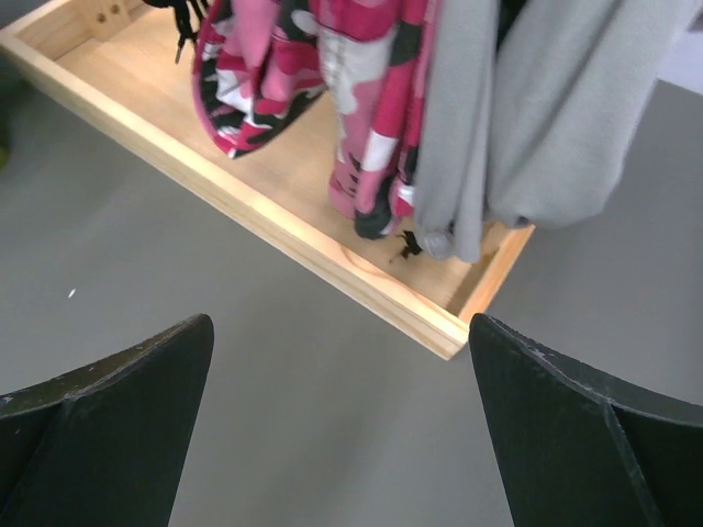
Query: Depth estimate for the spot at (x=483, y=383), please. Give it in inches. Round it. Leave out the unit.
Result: 5
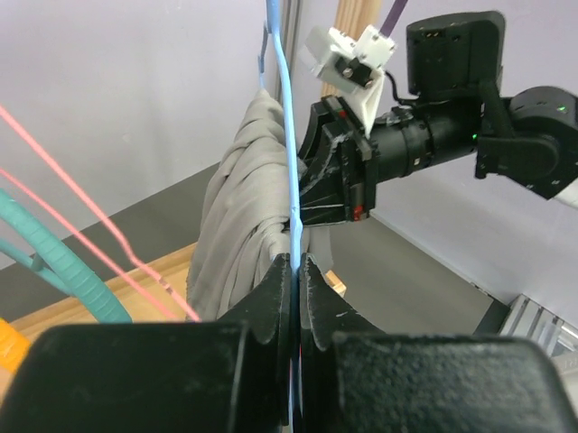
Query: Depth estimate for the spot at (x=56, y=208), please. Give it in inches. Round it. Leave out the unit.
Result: 26
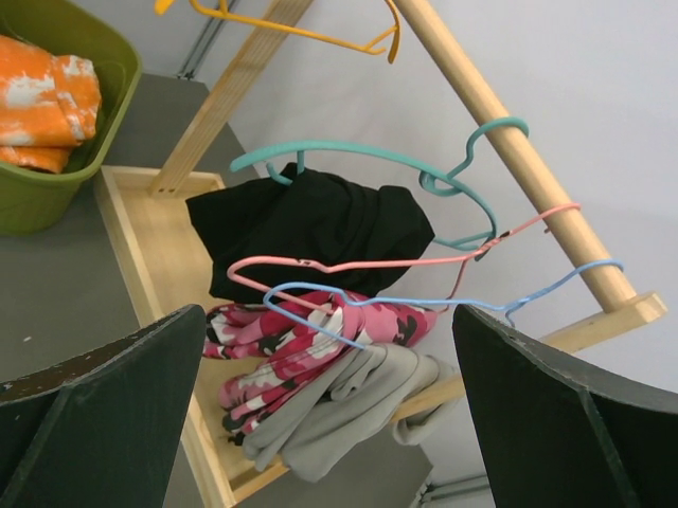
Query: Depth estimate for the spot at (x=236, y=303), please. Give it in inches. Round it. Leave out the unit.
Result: 21
